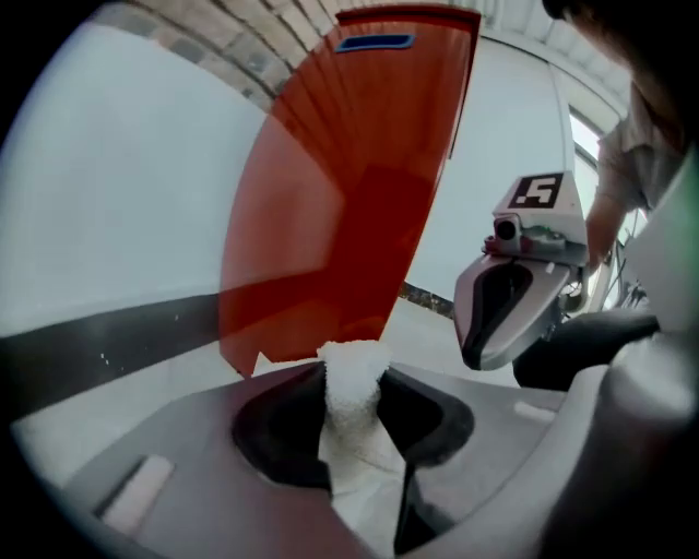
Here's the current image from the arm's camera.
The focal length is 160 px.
The spot at (417, 250) or the cloth seen at (352, 388): which one is farther away from the camera?
[1] the cloth seen at (352, 388)
[2] the spot at (417, 250)
[2]
Find the depth of the spot at (484, 181).
[1] 1271 mm
[2] 727 mm
[2]
camera to the spot at (474, 237) distance pls
[1] 328 mm
[2] 214 mm
[3] 503 mm
[4] 773 mm
[4]
Work out whether the spot at (449, 186) or the spot at (369, 368) is the more distant one.
[1] the spot at (369, 368)
[2] the spot at (449, 186)
[2]
Please estimate how far the spot at (417, 250) lies from the cloth seen at (352, 388).
[1] 3291 mm
[2] 6265 mm
[3] 908 mm
[4] 1728 mm
[3]
How far is the spot at (371, 428) from where the picture was taken?
[1] 32 mm
[2] 52 mm
[3] 83 mm
[3]
Work out how far the spot at (414, 372) is from the camera's viewpoint.
[1] 19 mm
[2] 38 mm
[3] 77 mm
[3]
